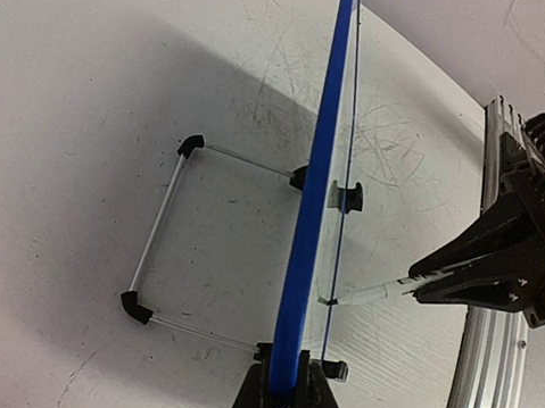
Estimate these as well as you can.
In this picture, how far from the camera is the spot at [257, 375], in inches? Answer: 3.3 in
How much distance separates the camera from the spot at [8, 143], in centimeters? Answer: 25.5 cm
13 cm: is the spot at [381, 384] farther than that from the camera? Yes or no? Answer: Yes
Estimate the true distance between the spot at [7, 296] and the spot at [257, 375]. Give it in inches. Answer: 8.6 in
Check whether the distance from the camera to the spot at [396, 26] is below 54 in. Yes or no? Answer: Yes
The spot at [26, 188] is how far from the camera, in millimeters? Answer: 250 mm
